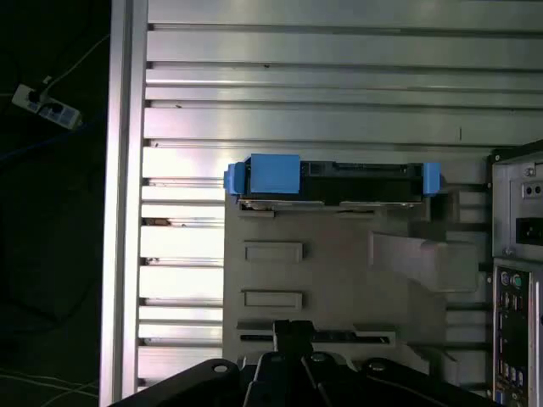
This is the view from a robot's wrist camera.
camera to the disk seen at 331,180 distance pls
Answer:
~18.1 cm
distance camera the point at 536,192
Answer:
~29.4 cm
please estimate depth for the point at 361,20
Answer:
~34.2 cm
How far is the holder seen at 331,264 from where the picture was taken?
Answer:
~32.5 cm
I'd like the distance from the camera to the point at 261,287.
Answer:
~32.4 cm
